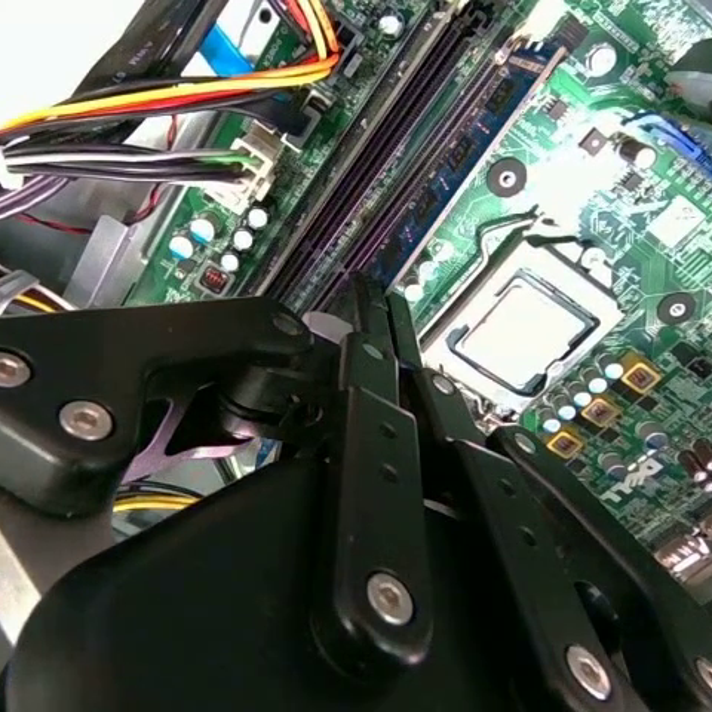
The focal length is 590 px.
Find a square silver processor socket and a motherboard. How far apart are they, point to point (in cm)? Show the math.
Square silver processor socket: pixel (531, 315), depth ≈ 19.6 cm
Motherboard: pixel (525, 163), depth ≈ 17.6 cm
Gap in the image plane ≈ 4.5 cm
Depth gap = 19.6 - 17.6 = 2.0 cm
Total distance = √(gap in the image plane² + depth gap²) = √(4.5² + 2.0²) = 4.9 cm
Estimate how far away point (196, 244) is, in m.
0.193
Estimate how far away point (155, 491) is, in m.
0.214
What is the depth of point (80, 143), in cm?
13.3
